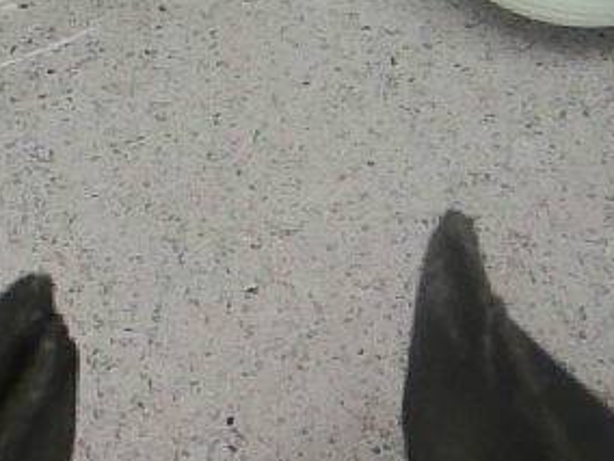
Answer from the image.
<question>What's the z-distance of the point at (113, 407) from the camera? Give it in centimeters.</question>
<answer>32.4 cm or so.</answer>
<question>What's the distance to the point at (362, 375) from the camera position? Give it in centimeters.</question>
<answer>32.8 cm, roughly.</answer>
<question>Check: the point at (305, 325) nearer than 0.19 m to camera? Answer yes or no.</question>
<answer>no</answer>
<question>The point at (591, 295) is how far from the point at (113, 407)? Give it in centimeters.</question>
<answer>Just about 15.1 cm.</answer>
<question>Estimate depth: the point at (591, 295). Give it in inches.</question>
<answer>The depth is 13.4 in.</answer>
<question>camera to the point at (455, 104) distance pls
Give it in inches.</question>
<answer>14.6 in or so.</answer>
